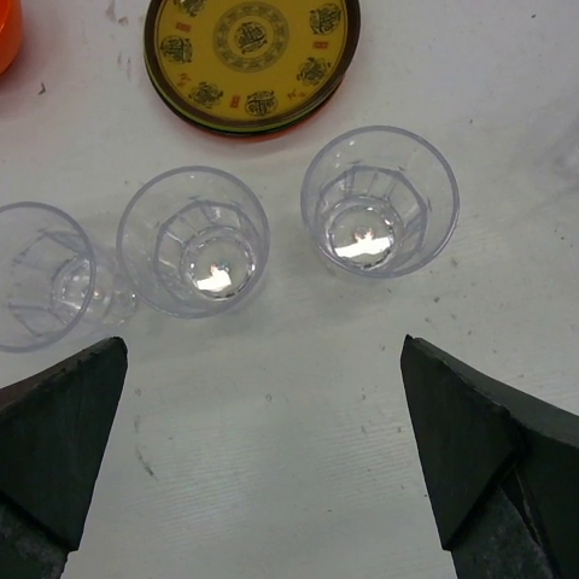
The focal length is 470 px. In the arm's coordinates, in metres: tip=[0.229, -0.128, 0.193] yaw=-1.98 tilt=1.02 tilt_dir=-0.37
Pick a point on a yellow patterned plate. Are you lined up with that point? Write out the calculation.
Yellow patterned plate: pixel (241, 66)
Going straight down, the gripper lands at: (287, 373)
Gap right in the picture ≈ -0.032 m
Gap up in the picture ≈ 0.216 m
Picture right, in the arm's axes = (cos(yaw), sin(yaw)) = (cos(-1.98), sin(-1.98)) = (-0.398, -0.917)
Picture up, in the arm's axes = (-sin(yaw), cos(yaw)) = (0.917, -0.398)
Move = gap right × picture right + gap up × picture up = -0.032 × (-0.398, -0.917) + 0.216 × (0.917, -0.398) = (0.211, -0.057) m
New position = tip + move = (0.229, -0.128) + (0.211, -0.057) = (0.440, -0.185) m
Length of the move = √(0.211² + (-0.057)²) = 0.219 m
Lined up (within 0.02 m)? 0.219 ≥ 0.02, so no
